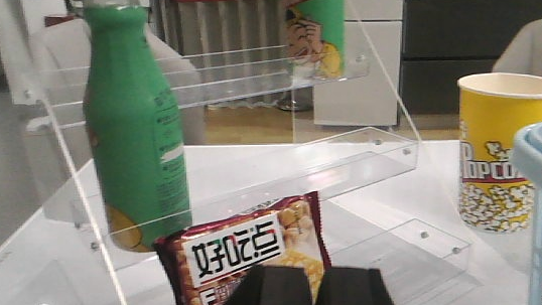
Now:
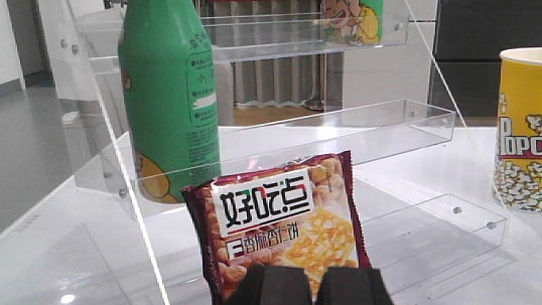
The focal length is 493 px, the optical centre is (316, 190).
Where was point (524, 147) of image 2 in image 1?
[485, 171]
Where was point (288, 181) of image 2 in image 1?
[258, 227]
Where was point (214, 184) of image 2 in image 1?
[185, 235]
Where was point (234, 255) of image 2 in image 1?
[207, 303]
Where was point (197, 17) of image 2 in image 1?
[161, 69]
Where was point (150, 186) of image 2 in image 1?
[122, 238]
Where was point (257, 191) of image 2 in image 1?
[228, 240]
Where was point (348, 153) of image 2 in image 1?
[315, 194]
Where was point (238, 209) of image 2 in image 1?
[210, 259]
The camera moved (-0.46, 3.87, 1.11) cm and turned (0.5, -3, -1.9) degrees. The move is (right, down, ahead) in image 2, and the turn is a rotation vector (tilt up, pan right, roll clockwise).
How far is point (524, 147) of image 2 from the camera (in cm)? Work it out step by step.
Same point in image 1: (485, 171)
Lens distortion: small
Corrected for the turn = (485, 171) rotated by (-0.5, 3, 1.9) degrees = (515, 181)
Parallax in y = 181 - 147 = 34 px
Pixels from centre = 181 - 190 = -9 px
Depth = (focal length · move down - pixels from centre · move ahead) / parallax = (493 · 3.87 - (-9) · 1.11) / 34 = (1907.91 - (-9.99)) / 34 = 1917.9 / 34 = 56.4 cm
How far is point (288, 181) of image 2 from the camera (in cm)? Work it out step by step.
Same point in image 1: (258, 227)
Lens distortion: small
Corrected for the turn = (258, 227) rotated by (-0.5, 3, 1.9) degrees = (283, 230)
Parallax in y = 230 - 181 = 49 px
Pixels from centre = 230 - 190 = 40 px
Depth = (focal length · move down - pixels from centre · move ahead) / parallax = (493 · 3.87 - 40 · 1.11) / 49 = (1907.91 - 44.4) / 49 = 1863.51 / 49 = 38.0 cm
